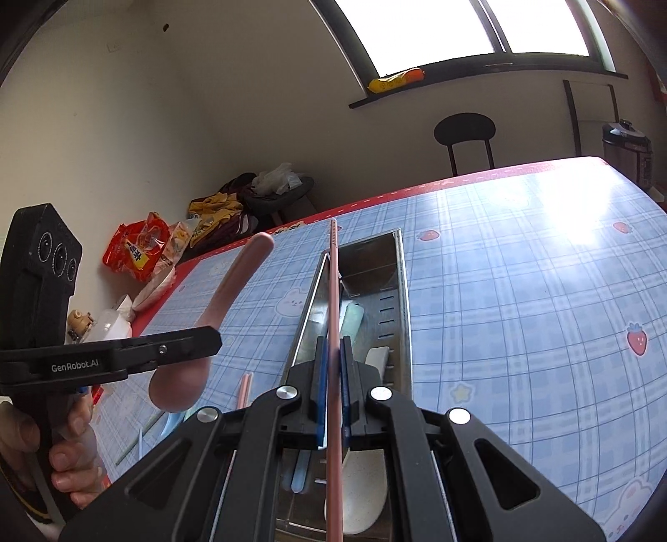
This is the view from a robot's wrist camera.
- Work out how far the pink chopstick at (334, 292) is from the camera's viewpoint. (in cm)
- 15.8 centimeters
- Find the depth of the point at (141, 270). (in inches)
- 27.0 inches
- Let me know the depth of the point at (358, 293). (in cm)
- 28.2 centimeters
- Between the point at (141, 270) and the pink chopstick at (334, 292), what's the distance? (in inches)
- 32.6 inches
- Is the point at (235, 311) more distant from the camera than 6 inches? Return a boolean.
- true
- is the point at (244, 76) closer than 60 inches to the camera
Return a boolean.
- true
